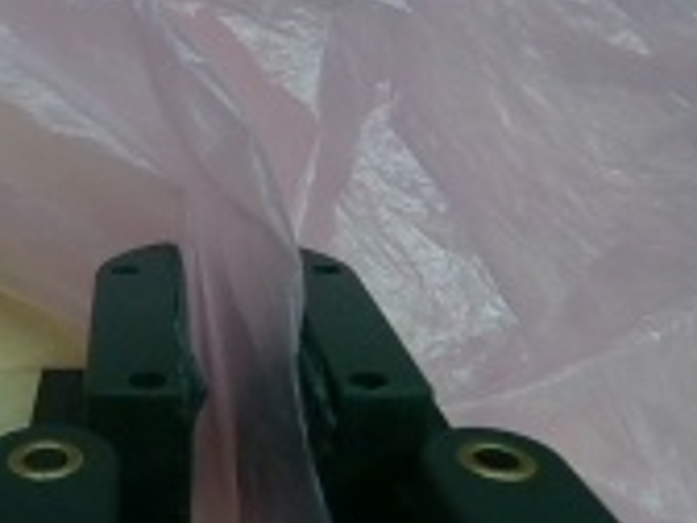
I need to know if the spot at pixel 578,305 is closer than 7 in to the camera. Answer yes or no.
yes
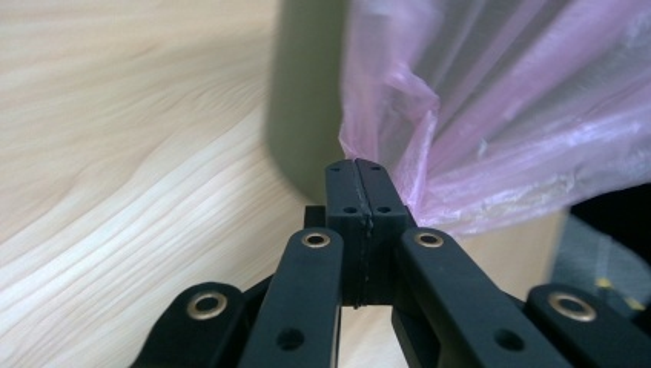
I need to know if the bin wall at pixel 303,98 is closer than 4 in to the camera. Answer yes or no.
no
